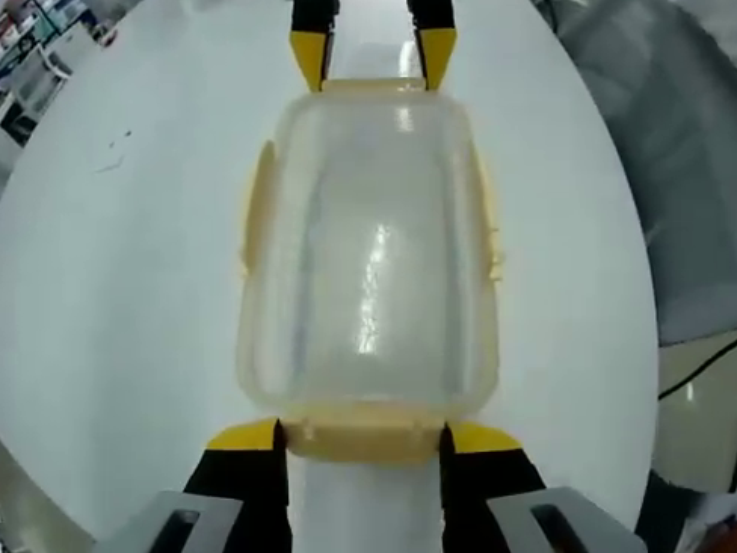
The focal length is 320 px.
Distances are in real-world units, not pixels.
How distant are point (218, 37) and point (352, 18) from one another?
220mm

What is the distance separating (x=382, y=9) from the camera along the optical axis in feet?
1.12

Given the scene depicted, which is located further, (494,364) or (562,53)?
(562,53)

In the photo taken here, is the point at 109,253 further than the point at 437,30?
Yes

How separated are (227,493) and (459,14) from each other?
53.0 centimetres

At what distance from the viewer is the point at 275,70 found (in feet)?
1.01

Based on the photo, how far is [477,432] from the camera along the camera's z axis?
3.59 inches

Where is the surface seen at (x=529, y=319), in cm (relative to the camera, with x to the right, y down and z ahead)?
(11.4, 3.1, 20.6)

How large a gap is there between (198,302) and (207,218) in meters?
0.07

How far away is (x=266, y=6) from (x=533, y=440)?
0.67 m

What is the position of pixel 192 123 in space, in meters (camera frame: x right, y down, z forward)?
(-0.199, -0.173, 0.294)

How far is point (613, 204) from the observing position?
0.23 m

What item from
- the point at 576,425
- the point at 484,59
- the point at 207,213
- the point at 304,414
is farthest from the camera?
the point at 484,59

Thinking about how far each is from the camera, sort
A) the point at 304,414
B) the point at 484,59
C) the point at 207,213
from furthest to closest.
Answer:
the point at 484,59 > the point at 207,213 > the point at 304,414

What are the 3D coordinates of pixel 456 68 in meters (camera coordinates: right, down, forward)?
(0.097, -0.224, 0.286)

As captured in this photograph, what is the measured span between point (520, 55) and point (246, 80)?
33.4cm

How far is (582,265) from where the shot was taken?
0.21 meters

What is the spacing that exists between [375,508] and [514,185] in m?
0.27

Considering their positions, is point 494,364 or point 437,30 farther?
point 494,364

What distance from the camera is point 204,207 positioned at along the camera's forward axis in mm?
255

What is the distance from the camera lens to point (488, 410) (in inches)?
7.38

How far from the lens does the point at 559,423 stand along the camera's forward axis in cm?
18.1

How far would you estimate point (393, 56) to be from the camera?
0.979 feet
